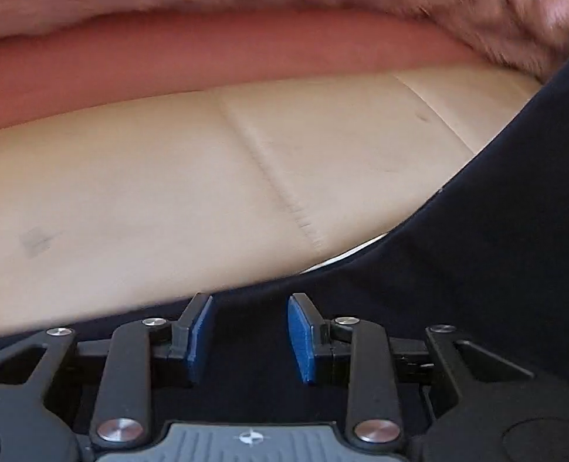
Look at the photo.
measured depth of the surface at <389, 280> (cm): 21.8
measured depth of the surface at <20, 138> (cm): 24.0
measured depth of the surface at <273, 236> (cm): 25.3
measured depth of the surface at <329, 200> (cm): 28.1
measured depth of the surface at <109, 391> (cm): 7.1
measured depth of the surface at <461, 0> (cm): 46.3
